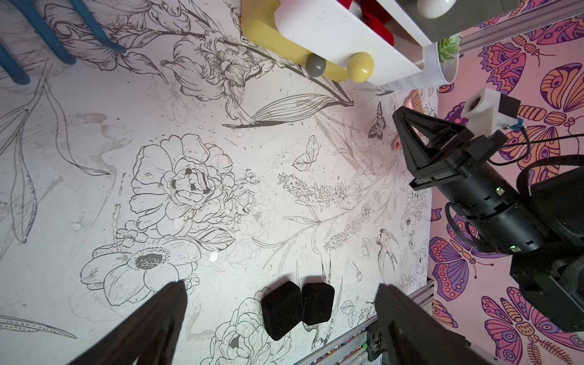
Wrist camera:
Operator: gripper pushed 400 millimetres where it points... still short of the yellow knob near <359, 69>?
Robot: no
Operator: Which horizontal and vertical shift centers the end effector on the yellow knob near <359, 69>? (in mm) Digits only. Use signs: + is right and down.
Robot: (89, -87)
